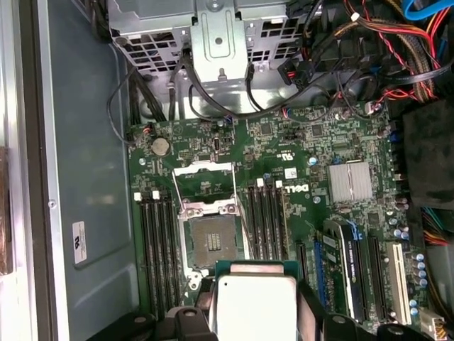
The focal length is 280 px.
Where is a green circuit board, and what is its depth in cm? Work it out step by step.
Position in the image: (286, 185)
Edges: (134, 237), (404, 212)
Size in pixels = sqrt((404 - 134)^2 + (237 - 212)^2) = 271 px
Actual size: about 31.0 cm
Depth = focal length * actual size / size in pixels = 280 * 31.0 / 271 = 32.0 cm
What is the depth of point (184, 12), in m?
0.250
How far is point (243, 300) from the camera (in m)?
0.143
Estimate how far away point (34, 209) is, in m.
0.174
